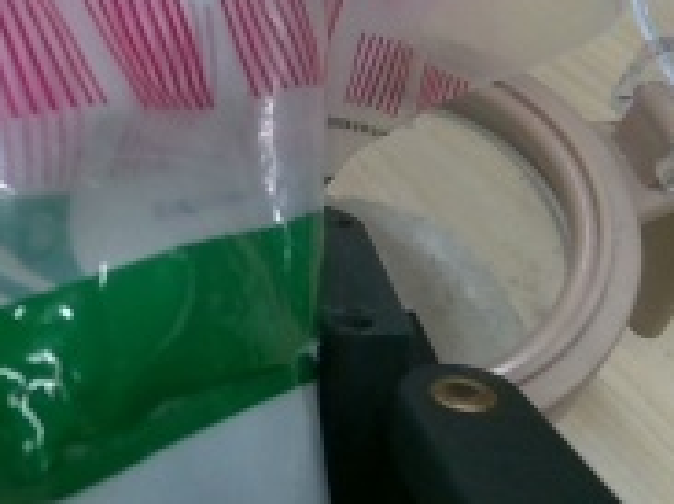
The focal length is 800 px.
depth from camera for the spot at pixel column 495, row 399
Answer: around 7.3 centimetres
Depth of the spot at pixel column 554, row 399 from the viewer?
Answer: around 11.8 centimetres
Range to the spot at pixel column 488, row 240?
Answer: around 14.5 centimetres
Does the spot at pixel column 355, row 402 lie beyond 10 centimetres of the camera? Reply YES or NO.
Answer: NO
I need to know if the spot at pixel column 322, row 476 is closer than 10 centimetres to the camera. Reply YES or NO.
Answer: YES
